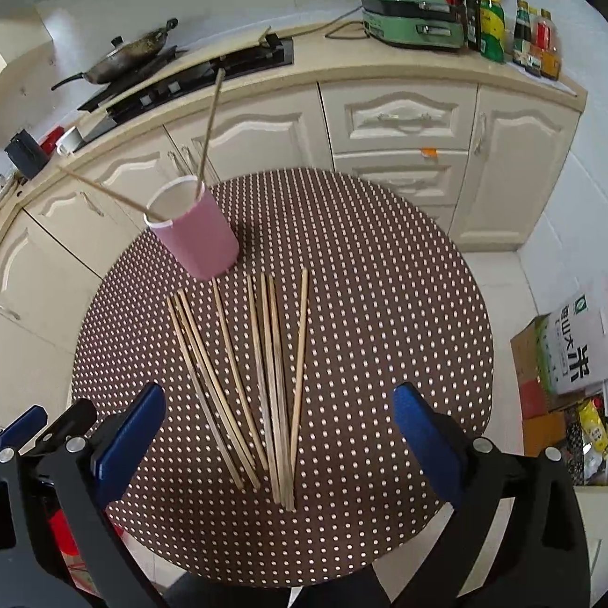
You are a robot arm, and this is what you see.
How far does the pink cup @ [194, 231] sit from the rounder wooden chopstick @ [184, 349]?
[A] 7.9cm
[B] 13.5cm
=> [B]
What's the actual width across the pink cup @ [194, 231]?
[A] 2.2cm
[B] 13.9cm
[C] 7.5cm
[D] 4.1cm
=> [C]
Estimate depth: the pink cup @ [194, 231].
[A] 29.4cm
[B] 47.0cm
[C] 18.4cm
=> [A]
